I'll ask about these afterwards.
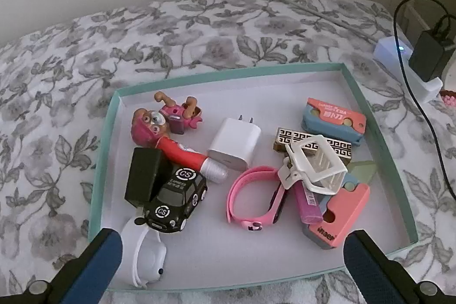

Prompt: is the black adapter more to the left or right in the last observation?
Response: Right

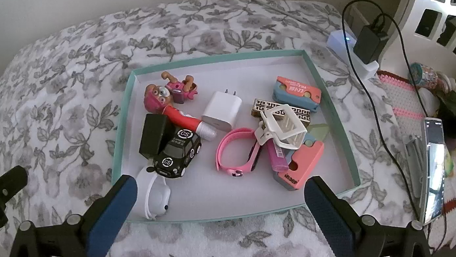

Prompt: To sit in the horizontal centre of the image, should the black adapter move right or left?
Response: Left

